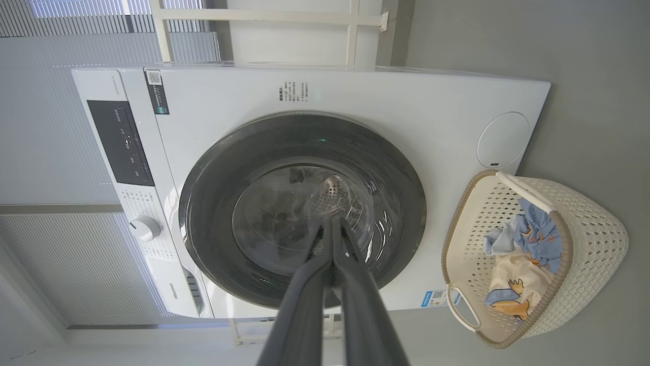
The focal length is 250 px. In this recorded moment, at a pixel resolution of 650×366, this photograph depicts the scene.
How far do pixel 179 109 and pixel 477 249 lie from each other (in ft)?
2.090

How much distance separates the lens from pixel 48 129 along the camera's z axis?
4.839 feet

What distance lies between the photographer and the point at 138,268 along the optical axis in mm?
1908

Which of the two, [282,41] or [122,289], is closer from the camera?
[282,41]

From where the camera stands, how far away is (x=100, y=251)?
1830mm

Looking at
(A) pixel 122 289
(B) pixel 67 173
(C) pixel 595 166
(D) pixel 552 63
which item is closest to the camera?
(C) pixel 595 166

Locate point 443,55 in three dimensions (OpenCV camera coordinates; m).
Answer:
(0.374, -0.390, 0.772)

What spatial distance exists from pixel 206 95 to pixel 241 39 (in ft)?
3.089

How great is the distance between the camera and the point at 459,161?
473 millimetres

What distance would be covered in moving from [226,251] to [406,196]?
14.69 inches

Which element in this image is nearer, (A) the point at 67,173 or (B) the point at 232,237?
(B) the point at 232,237

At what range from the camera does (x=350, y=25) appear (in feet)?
3.481

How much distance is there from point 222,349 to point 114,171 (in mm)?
2222

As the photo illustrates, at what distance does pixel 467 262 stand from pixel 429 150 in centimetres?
28.0

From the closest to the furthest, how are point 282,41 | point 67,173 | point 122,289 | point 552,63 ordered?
point 552,63 < point 282,41 < point 67,173 < point 122,289

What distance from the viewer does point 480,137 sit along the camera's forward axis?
454mm

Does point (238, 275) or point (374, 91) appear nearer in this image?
point (374, 91)

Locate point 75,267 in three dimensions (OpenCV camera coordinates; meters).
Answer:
(-1.935, 0.676, 1.884)

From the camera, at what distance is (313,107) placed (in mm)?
405

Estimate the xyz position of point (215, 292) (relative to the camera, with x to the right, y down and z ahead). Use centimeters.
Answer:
(-25.0, 25.8, 58.3)

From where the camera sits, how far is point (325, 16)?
105.7cm

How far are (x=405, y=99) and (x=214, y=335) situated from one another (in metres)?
2.554

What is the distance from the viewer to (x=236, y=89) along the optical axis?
38.4cm
